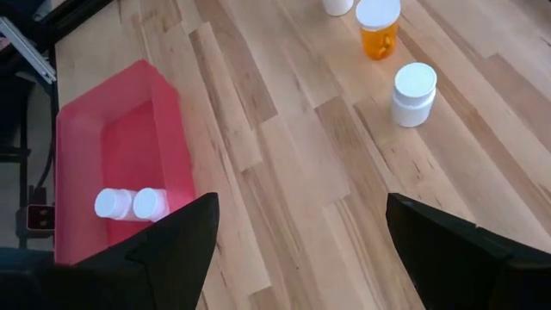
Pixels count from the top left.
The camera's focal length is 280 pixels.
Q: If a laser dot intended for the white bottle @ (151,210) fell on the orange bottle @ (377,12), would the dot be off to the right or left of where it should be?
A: right
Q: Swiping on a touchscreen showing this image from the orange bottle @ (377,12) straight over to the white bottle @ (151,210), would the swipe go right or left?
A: left
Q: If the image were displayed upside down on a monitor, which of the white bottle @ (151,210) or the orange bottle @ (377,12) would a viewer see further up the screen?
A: the white bottle
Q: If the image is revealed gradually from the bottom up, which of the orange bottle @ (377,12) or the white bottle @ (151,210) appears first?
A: the white bottle
